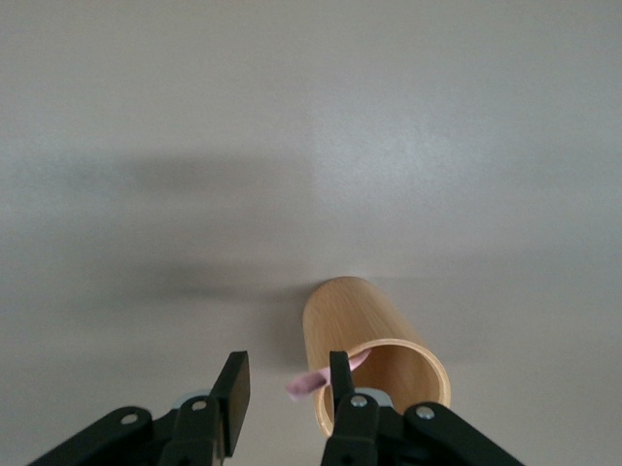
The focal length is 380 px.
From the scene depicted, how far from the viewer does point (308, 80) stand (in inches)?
11.94

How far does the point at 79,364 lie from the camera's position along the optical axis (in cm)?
33.4

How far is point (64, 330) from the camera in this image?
1.075ft

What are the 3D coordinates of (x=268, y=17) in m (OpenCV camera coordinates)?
(-0.035, -0.170, 0.293)

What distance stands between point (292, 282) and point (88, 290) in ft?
0.58

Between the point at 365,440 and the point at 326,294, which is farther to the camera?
the point at 326,294

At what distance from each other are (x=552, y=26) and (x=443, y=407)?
33.7 cm

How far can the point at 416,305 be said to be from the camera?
1.130ft

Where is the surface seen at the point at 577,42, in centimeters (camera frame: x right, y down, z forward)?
(22.0, -16.1, 31.1)

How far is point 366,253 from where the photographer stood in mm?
333

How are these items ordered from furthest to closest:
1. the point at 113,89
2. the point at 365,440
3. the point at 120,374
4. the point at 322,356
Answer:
the point at 120,374
the point at 113,89
the point at 322,356
the point at 365,440

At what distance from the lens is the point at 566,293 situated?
1.154 feet

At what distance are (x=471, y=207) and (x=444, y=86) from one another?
0.346 feet

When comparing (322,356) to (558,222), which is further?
(558,222)

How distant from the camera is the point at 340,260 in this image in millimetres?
332

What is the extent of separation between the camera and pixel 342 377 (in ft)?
0.44

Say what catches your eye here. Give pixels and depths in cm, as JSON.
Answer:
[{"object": "orange-brown cup", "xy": [360, 320], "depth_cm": 24.5}]

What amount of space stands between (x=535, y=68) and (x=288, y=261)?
26.6 cm
